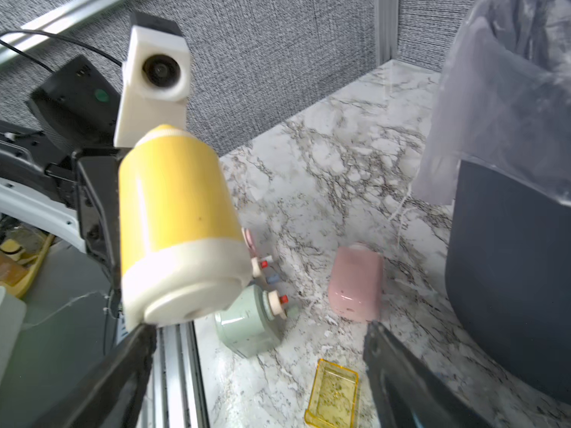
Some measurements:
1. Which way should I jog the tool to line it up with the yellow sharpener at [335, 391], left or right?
Right, no doubt.
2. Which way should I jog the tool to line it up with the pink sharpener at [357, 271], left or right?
Right, no doubt.
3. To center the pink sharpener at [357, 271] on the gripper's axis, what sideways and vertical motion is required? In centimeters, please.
The sideways and vertical offset from the gripper's axis to the pink sharpener at [357, 271] is 11.3 centimeters to the right and 11.8 centimeters down.
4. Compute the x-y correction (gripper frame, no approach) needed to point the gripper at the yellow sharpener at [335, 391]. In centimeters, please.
The gripper should go 8.7 centimeters to the right and 23.4 centimeters down.
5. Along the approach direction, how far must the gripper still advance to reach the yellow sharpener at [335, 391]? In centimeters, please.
About 10.7 centimeters along the axis.
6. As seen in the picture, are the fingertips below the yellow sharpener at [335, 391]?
No.
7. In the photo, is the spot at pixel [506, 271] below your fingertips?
No.
